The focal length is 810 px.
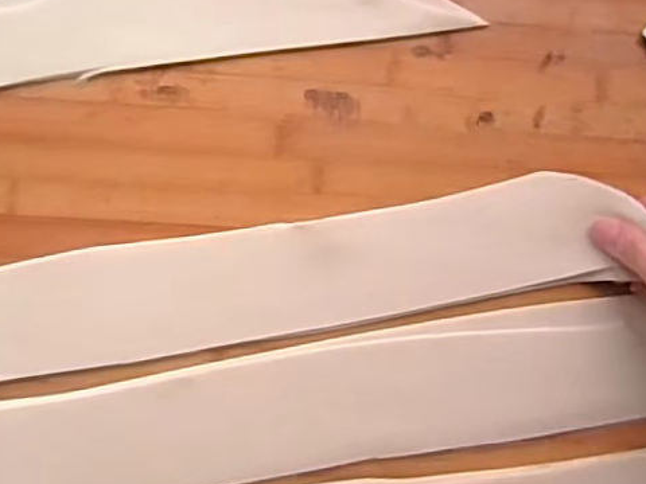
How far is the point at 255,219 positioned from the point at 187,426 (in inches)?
4.64

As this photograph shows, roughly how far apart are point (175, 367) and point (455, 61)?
0.240m

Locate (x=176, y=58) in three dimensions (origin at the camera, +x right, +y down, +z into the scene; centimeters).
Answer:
(-8.4, -10.5, 45.5)

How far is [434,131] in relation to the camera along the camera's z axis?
481 mm

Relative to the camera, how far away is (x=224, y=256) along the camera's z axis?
1.470 ft

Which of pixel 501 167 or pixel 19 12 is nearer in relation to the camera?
pixel 19 12

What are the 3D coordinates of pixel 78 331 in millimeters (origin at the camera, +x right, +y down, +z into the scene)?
(-131, 47, 440)

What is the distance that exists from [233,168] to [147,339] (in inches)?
4.10

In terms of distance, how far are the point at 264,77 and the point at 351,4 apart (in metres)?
0.068

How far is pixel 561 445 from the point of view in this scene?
0.493 metres

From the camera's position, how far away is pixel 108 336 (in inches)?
17.42

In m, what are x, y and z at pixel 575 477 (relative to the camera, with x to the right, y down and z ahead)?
(0.144, 0.133, 0.493)

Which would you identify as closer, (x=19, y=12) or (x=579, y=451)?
(x=19, y=12)

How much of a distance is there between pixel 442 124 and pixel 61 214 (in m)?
0.224

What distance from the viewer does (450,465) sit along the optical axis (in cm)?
48.3

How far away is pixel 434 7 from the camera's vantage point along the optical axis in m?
0.474

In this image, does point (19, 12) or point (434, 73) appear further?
point (434, 73)

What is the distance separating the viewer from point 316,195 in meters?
0.467

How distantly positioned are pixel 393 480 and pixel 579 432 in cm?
11.2

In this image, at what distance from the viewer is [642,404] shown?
49.2 centimetres

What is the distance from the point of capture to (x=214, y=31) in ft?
1.497
